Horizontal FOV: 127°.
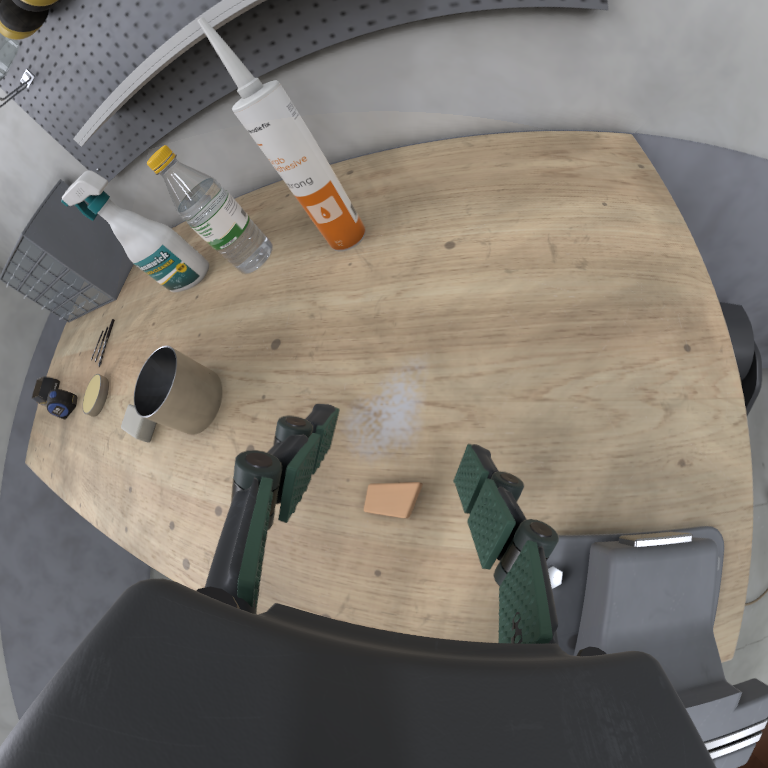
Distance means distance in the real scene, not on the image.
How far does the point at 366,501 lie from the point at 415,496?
0.132 ft

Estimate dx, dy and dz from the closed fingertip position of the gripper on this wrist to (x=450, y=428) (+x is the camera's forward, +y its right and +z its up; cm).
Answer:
(11.5, 4.8, 0.1)

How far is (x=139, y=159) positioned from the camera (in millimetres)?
456

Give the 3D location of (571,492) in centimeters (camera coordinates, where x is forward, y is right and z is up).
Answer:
(22.9, 14.3, -8.3)

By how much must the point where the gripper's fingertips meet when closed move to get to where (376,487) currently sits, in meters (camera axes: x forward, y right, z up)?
(0.105, -0.013, -0.045)

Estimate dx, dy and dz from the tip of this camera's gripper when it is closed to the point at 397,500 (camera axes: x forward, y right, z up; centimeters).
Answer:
(9.5, 0.4, -5.3)

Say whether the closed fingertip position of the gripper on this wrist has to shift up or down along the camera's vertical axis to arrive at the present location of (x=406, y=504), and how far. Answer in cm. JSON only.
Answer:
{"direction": "down", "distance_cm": 5.5}

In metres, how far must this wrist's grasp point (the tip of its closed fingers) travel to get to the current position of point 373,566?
0.15

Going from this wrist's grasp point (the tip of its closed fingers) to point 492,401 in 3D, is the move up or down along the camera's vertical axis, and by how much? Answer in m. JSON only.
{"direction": "up", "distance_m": 0.024}

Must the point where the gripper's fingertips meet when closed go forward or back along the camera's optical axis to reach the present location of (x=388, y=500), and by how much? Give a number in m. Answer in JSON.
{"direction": "forward", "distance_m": 0.098}

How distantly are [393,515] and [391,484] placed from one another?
0.082 ft

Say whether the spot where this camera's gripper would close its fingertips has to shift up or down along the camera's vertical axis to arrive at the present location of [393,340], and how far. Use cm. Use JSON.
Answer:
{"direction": "up", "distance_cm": 7.9}

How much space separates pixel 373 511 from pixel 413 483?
0.04 m

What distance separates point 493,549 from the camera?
0.375ft

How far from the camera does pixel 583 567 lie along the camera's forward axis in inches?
7.64

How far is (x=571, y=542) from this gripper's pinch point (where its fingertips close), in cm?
15.2

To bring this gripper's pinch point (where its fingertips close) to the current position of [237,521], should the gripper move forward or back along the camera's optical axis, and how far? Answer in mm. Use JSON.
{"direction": "back", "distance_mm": 83}

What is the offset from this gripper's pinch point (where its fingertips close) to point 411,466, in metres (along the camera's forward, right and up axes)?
(0.114, 0.016, -0.030)

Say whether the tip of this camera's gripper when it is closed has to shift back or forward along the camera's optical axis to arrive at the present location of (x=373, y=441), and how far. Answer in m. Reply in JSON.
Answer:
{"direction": "forward", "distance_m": 0.133}

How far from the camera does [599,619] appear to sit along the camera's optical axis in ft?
0.46
